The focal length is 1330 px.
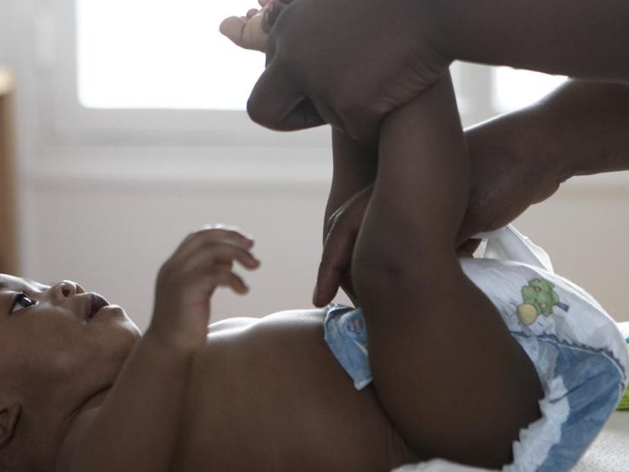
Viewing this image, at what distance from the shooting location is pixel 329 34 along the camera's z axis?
2.57ft

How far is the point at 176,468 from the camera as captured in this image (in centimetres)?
105

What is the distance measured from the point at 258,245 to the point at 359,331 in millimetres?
1479

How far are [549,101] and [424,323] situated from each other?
9.3 inches

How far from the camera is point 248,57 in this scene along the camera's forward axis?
2.65 metres

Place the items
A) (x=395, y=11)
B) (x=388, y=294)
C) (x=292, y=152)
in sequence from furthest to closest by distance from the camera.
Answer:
(x=292, y=152) → (x=388, y=294) → (x=395, y=11)

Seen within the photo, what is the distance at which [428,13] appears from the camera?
0.76 meters

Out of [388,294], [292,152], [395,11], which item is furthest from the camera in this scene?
[292,152]

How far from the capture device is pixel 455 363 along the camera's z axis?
102 cm

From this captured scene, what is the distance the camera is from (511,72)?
2.54 m

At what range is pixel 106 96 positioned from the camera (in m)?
2.70

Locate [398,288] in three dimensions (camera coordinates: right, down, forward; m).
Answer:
(0.06, 0.04, 1.01)

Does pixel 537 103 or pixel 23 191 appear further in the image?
pixel 23 191

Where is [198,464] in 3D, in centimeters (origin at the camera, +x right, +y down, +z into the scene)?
(-9, 18, 106)

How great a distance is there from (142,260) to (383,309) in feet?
5.50

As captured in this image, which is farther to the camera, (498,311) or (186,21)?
(186,21)

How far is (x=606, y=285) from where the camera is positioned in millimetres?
2545

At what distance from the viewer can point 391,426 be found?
1090mm

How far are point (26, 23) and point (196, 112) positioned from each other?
0.38 metres

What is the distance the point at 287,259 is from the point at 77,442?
1563 mm

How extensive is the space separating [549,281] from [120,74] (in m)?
1.72

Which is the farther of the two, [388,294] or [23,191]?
[23,191]

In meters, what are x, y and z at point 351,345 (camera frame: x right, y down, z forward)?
(0.03, 0.09, 1.12)
